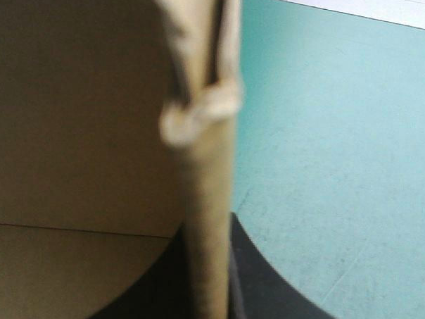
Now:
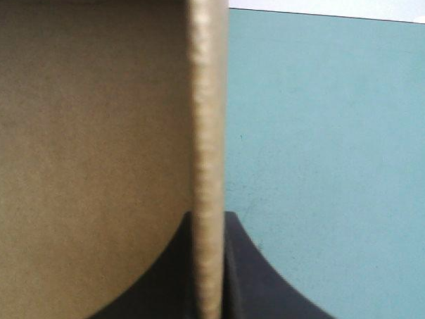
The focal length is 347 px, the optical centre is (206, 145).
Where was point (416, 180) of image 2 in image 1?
out of view
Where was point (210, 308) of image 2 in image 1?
moved
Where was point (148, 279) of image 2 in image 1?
on the gripper
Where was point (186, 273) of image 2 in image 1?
on the gripper
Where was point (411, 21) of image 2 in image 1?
out of view
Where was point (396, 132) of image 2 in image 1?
out of view
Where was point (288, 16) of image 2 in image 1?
out of view
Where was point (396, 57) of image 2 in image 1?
out of view
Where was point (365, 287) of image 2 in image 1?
out of view
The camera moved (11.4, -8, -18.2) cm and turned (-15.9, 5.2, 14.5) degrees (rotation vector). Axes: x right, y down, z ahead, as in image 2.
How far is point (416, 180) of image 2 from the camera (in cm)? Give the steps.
In image 1: out of view, so can't triangulate
Estimated depth ≈ 43.0 cm
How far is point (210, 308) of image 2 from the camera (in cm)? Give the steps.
In image 1: it moved, so can't triangulate
Estimated depth ≈ 8.0 cm
